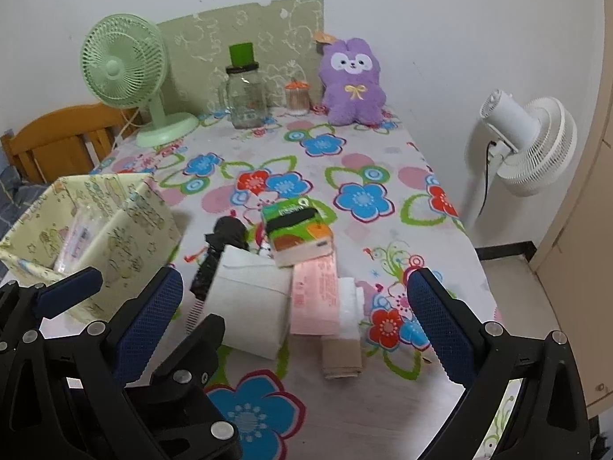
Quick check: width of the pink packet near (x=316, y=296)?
I'd estimate 3.9 cm.
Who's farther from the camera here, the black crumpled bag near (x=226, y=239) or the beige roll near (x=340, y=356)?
The black crumpled bag, it's more distant.
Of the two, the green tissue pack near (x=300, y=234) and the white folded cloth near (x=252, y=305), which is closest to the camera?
The nearer one is the white folded cloth.
